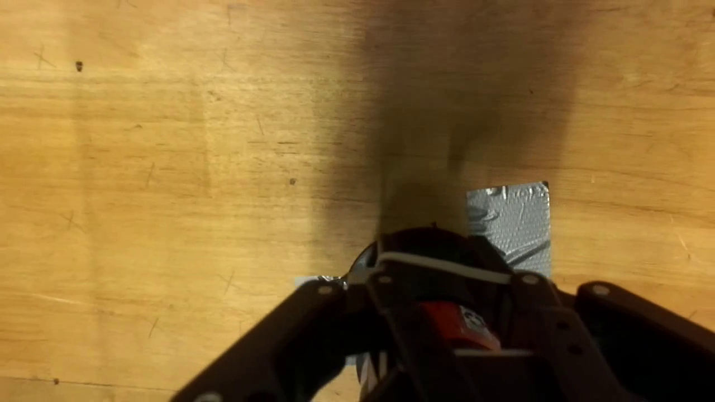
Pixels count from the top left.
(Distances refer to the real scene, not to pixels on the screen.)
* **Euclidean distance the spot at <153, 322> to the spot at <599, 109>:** 13in.
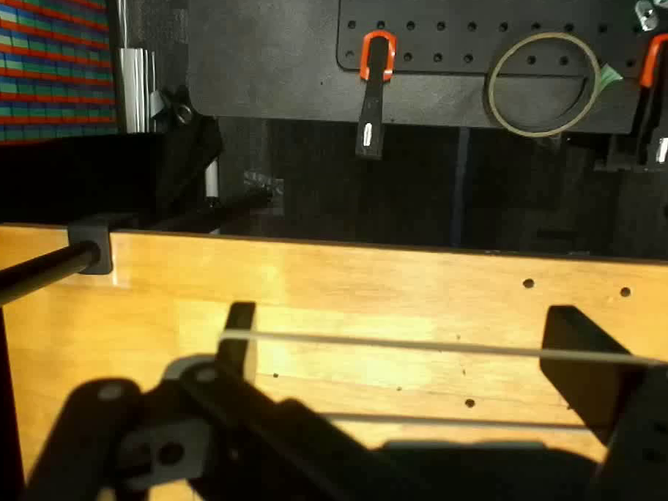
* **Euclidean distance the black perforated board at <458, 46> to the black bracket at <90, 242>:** 17in.
